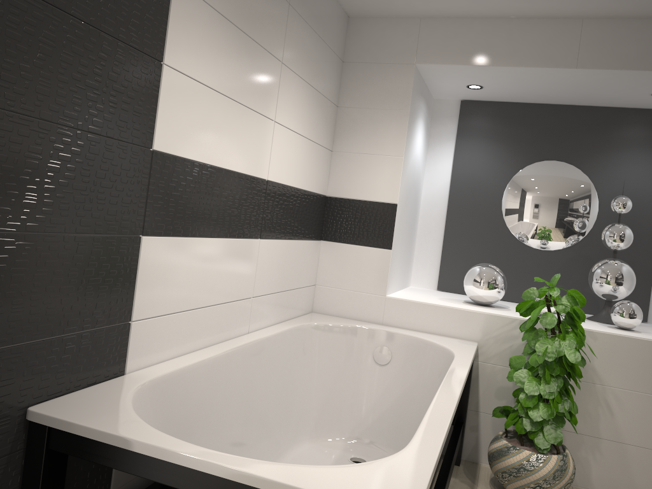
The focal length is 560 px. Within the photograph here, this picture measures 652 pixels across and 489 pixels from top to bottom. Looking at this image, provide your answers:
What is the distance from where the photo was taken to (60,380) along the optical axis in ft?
5.10

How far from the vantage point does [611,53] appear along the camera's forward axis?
3034 millimetres

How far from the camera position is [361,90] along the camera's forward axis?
347 cm

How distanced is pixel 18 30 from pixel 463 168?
3.24 m

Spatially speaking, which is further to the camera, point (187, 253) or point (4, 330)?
point (187, 253)

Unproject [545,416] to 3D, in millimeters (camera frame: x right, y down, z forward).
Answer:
(1047, 910, 2693)

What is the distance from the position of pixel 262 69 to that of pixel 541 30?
167 centimetres

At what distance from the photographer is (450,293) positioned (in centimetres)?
400

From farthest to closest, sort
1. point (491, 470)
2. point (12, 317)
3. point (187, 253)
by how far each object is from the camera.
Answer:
point (491, 470) > point (187, 253) > point (12, 317)

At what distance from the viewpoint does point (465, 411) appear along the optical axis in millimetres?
3104

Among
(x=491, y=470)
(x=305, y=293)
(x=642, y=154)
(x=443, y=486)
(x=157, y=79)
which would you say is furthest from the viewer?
(x=642, y=154)

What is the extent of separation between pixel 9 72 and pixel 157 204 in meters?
0.67

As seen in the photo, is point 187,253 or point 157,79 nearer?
point 157,79

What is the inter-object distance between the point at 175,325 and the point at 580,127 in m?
3.06

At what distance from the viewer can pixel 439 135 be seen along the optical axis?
13.6 ft

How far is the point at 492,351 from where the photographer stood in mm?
3177

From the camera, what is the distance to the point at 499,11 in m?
3.15

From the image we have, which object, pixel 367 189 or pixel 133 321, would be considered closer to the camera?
pixel 133 321

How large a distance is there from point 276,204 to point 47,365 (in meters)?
1.46

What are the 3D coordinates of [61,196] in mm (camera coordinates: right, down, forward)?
(-693, -77, 1479)

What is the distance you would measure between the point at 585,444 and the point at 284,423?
1.61 metres

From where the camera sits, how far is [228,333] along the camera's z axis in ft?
8.14

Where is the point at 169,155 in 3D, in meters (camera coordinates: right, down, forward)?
(-0.53, -0.24, 1.91)
